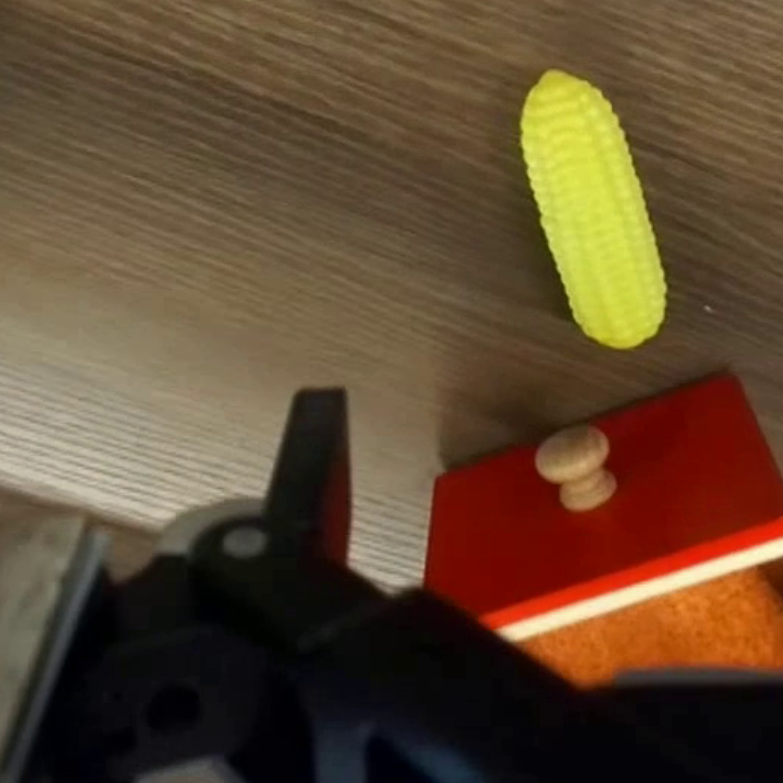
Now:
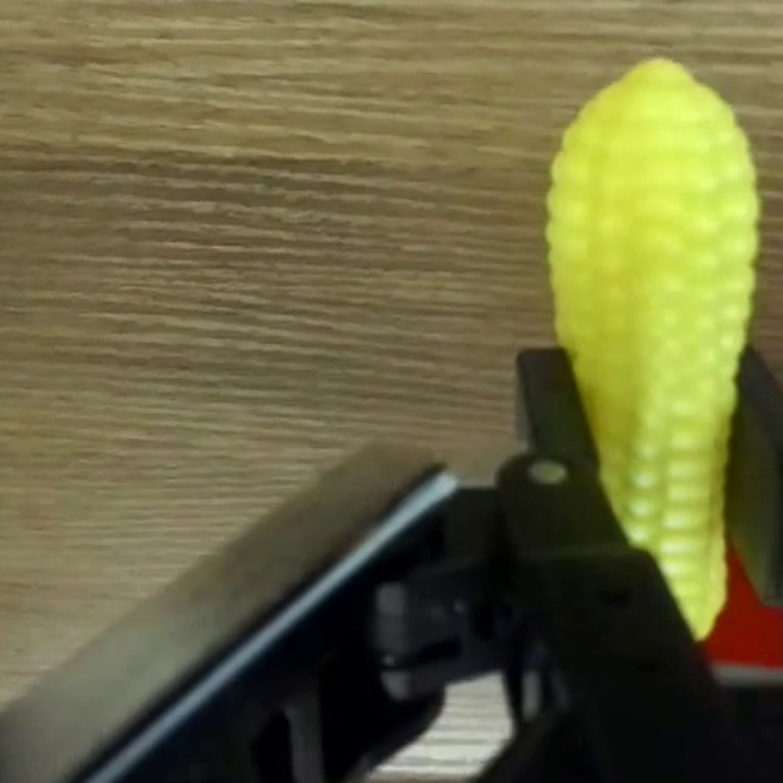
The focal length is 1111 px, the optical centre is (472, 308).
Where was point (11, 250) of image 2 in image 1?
[71, 107]
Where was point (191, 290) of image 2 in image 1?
[200, 179]
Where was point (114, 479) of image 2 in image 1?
[100, 293]
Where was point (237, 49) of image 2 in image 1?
[288, 19]
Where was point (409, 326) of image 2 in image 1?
[353, 255]
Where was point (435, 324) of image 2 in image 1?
[372, 260]
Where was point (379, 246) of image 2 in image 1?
[349, 193]
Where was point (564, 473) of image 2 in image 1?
on the gripper
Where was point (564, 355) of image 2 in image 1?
moved
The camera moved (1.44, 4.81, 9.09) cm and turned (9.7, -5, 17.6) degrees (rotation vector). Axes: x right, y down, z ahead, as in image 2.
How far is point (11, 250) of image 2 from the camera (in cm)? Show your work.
Same point in image 1: (71, 107)
Lens distortion: small
Corrected for the turn = (71, 107) rotated by (-9.7, 5, -17.6) degrees = (167, 408)
Shift in y = 408 - 250 = 158 px
Pixels from centre = 408 - 308 = 100 px
Depth = (focal length × move down - pixels from centre × move ahead) / shift = (1111 × 4.81 - 100 × 9.09) / 158 = (5343.91 - 909) / 158 = 4434.91 / 158 = 28.1 cm
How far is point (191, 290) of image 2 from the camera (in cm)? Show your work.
Same point in image 1: (200, 179)
Lens distortion: small
Corrected for the turn = (200, 179) rotated by (-9.7, 5, -17.6) degrees = (302, 438)
Shift in y = 438 - 290 = 148 px
Pixels from centre = 438 - 308 = 130 px
Depth = (focal length × move down - pixels from centre × move ahead) / shift = (1111 × 4.81 - 130 × 9.09) / 148 = (5343.91 - 1181.7) / 148 = 4162.21 / 148 = 28.1 cm
